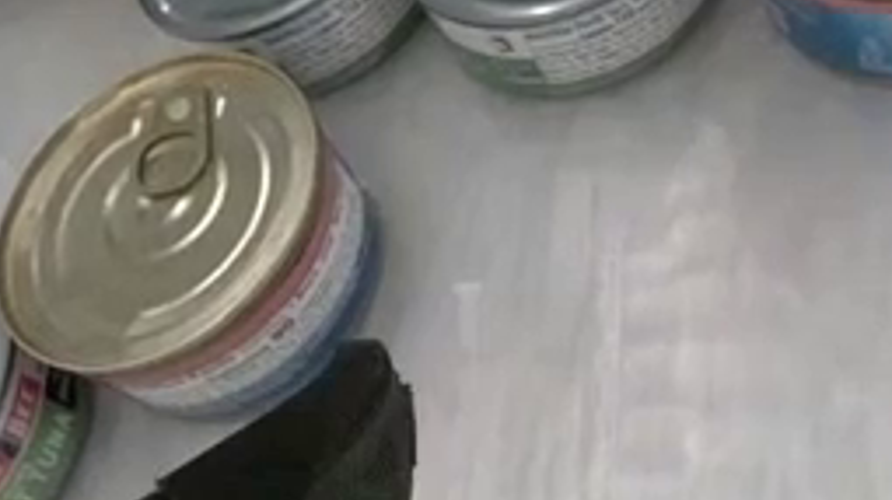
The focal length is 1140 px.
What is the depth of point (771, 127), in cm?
28.8
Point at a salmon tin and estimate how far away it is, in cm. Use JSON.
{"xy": [190, 246], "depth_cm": 26.6}
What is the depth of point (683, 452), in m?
0.253
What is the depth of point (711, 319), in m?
0.267
